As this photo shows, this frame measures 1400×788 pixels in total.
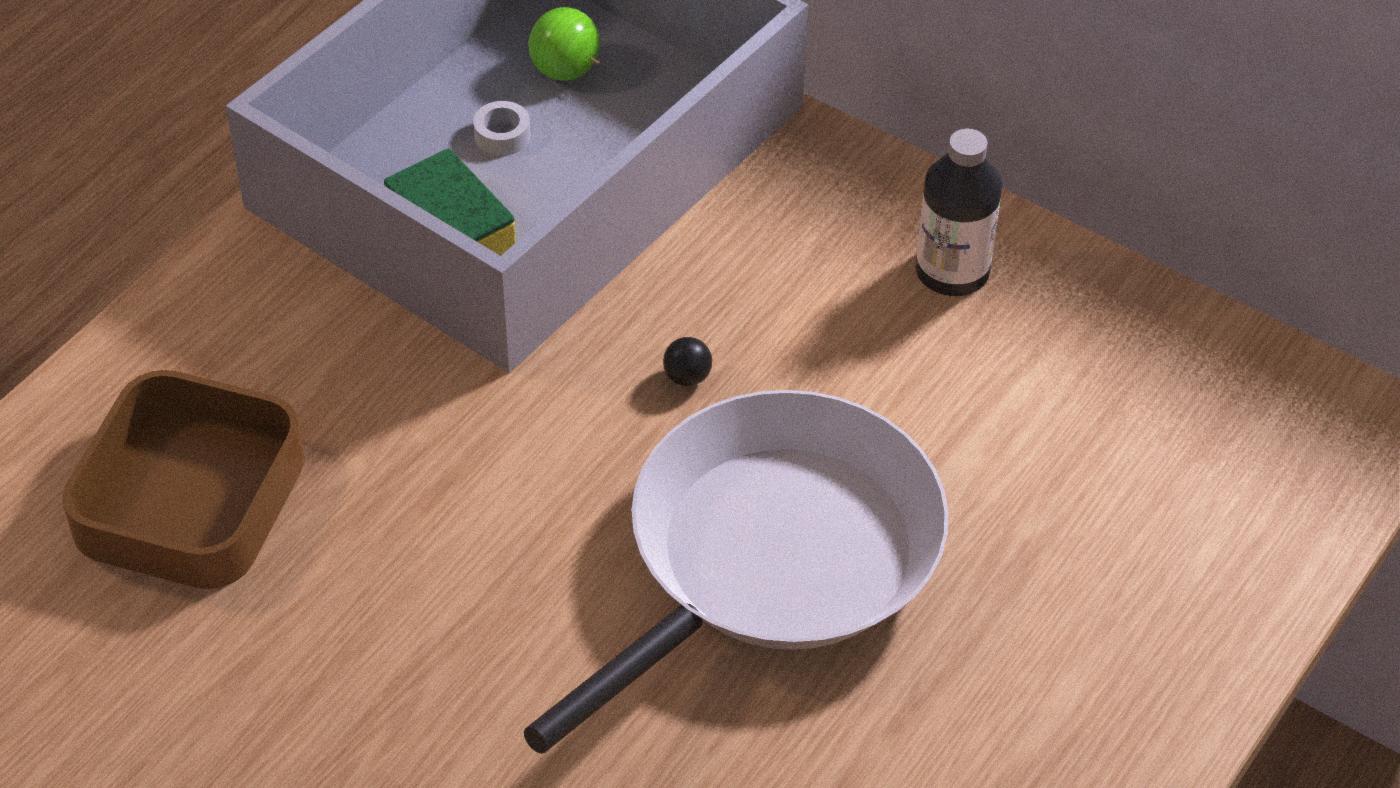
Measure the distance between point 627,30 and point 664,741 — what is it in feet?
2.500

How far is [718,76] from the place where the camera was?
217.3cm

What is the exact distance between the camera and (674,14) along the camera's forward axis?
92.04 inches

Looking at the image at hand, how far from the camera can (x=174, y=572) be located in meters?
1.971

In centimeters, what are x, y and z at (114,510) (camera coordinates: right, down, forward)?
(-45.4, 9.0, 202.0)

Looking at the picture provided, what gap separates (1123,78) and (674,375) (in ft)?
2.072

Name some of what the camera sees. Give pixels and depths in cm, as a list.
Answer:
- bottle (959, 217): 210.6 cm
- ball (687, 361): 208.3 cm

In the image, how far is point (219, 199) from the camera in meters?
3.412

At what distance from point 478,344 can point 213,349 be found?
0.715 ft

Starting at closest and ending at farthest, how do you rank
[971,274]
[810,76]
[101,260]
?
1. [971,274]
2. [810,76]
3. [101,260]

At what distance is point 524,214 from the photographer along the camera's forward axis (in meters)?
2.230

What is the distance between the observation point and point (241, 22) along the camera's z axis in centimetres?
363.3

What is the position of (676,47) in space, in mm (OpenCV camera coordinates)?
(-21, -314, 2366)

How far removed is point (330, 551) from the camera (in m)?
2.001

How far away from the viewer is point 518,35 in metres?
2.375

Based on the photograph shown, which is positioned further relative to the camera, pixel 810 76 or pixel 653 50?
pixel 810 76

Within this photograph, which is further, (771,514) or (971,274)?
(971,274)

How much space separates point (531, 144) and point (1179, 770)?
2.637ft
